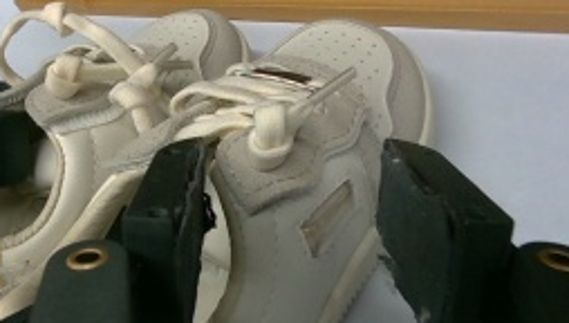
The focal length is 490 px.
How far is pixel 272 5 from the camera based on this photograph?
0.803 ft

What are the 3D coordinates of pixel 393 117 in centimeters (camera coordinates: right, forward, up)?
(3.3, 15.1, 1.3)

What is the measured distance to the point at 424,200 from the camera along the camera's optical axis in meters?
0.08

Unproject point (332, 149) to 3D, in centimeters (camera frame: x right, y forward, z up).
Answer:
(1.2, 12.6, 0.3)

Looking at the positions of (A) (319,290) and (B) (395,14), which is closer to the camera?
(A) (319,290)

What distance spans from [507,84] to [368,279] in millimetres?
94

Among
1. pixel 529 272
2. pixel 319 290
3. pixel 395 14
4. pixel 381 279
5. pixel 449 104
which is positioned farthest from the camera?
pixel 395 14

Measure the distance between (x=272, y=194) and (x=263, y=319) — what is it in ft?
0.09

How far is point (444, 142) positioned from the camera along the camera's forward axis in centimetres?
17.6

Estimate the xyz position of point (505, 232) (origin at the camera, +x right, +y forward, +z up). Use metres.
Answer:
(0.030, 0.070, -0.010)

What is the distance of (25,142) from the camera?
0.14 metres

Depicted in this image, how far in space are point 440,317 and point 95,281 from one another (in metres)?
0.05

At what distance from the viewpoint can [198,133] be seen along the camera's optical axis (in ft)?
0.33

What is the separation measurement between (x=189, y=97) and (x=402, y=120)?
0.240ft

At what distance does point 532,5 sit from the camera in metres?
0.20

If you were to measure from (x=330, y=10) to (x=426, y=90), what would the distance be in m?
0.09

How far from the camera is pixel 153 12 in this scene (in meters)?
0.28

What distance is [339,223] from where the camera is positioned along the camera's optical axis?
0.13m

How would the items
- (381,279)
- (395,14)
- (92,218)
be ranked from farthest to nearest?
(395,14) > (381,279) > (92,218)

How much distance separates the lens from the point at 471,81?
0.19 metres

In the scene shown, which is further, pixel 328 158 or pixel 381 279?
pixel 381 279

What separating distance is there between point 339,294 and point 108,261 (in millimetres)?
78
